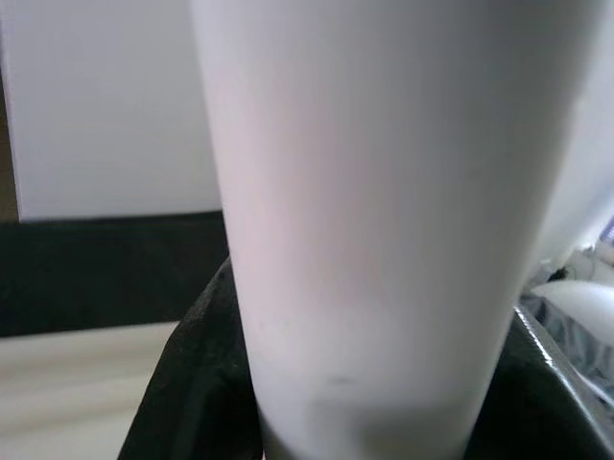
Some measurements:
Prompt: How much is the distance from the surface at (382, 133) to the surface at (509, 238)?
Response: 2.3 cm.

Prompt: Where along the depth axis is the surface at (382, 133), counting from the camera?
a: 4.5 cm
b: 6.8 cm
Response: a: 4.5 cm

Prompt: How far is the surface at (509, 238) from me, looking through this camera?
a: 34.3 cm
b: 18.3 cm
c: 5.2 cm
d: 9.8 cm
Response: c: 5.2 cm

Prompt: what is distance of the surface at (234, 369) to the camera
a: 2.7 cm
b: 5.8 cm
Response: b: 5.8 cm

Prompt: Tell me the distance from the viewpoint to the surface at (429, 90).
a: 3.1 cm
b: 6.0 cm
c: 4.3 cm
Response: c: 4.3 cm

Prompt: Distance of the surface at (544, 349) from the lens?
a: 6.2 cm
b: 13.6 cm
Response: a: 6.2 cm

Prompt: Hey, which is nearer the camera, the surface at (215, 287) or the surface at (531, 97)?
a: the surface at (215, 287)
b: the surface at (531, 97)
Response: b: the surface at (531, 97)

